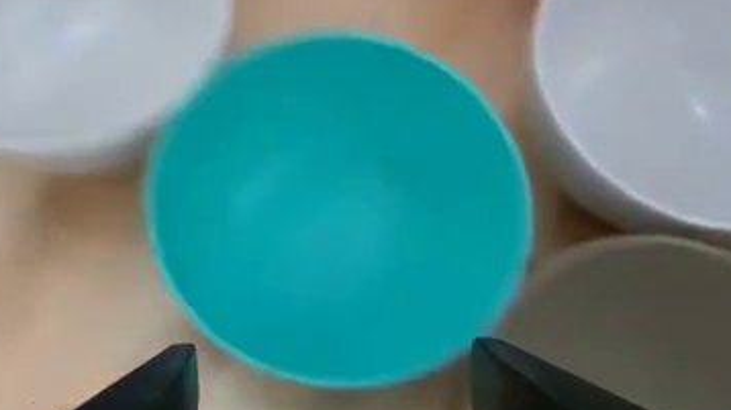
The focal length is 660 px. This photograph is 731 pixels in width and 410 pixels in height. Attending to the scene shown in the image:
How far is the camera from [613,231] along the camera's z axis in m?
0.356

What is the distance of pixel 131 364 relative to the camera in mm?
295

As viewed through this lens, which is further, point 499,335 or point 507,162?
point 507,162

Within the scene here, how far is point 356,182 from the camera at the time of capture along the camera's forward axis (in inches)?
12.87

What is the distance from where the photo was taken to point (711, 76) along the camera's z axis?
1.187ft

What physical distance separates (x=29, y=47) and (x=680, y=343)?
33.3 centimetres

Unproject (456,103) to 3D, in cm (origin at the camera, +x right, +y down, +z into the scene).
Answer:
(3.7, -4.3, 29.3)

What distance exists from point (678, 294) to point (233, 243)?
0.186m

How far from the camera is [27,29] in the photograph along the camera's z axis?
12.74 inches

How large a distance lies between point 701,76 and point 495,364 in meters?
0.318

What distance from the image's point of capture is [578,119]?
1.181ft

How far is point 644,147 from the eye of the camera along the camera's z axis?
1.194 ft

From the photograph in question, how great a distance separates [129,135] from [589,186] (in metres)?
0.193

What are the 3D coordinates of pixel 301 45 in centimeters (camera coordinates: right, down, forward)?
(-2.8, -6.7, 28.6)

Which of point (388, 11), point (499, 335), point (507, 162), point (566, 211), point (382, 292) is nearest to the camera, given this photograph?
point (499, 335)

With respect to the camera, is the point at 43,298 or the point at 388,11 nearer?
the point at 43,298

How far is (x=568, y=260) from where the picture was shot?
0.860 feet
